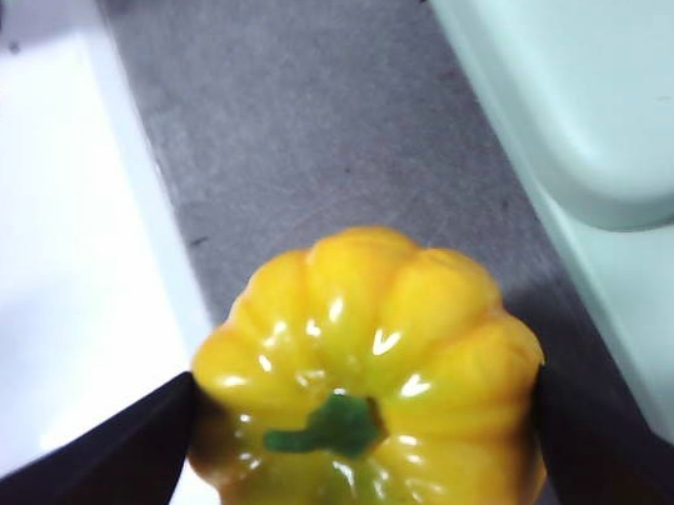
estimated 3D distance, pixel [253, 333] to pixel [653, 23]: 138 mm
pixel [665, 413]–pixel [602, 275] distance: 44 mm
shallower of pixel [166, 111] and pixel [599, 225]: Pixel [599, 225]
